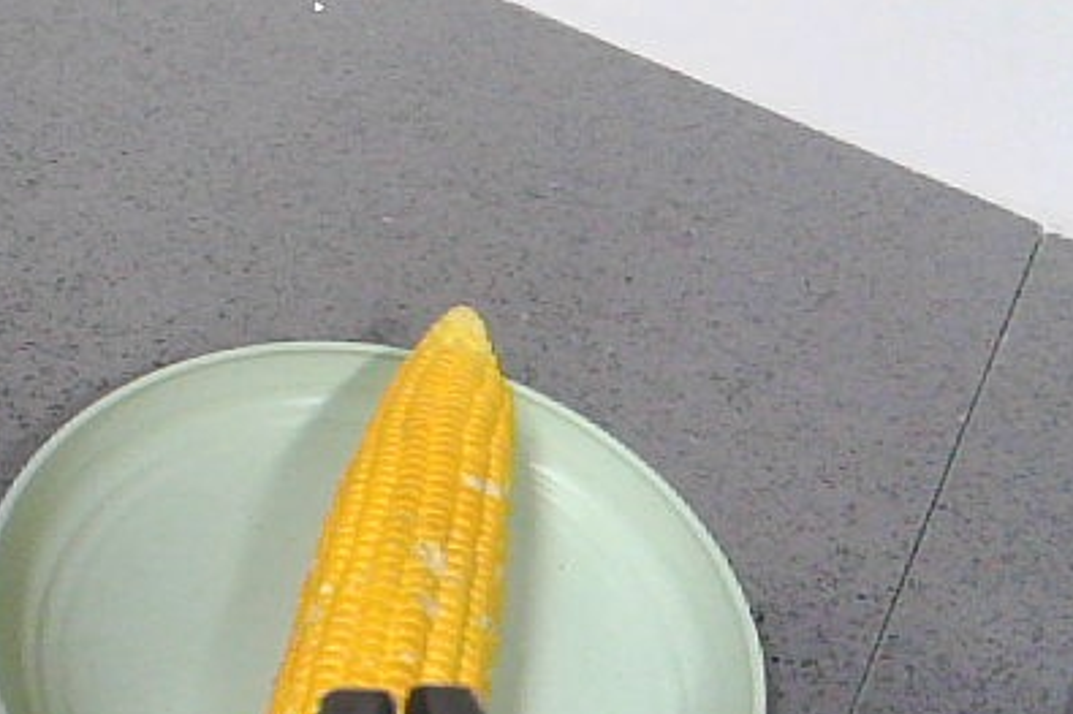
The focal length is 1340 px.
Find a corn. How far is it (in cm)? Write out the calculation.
Position in the image: (400, 595)
Edge pixels: (318, 547), (500, 602)
Size in the image = sqrt((500 - 318)^2 + (602 - 547)^2) = 190 px
Physical size ≈ 4.6 cm
Distance from the camera = focal length * physical size / size in the image = 1340 * 4.6 / 190 = 32.4 cm
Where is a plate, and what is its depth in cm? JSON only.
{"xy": [148, 547], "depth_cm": 35.7}
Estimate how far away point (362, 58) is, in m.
0.598
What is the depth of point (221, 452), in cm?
38.3
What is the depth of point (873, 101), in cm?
61.0
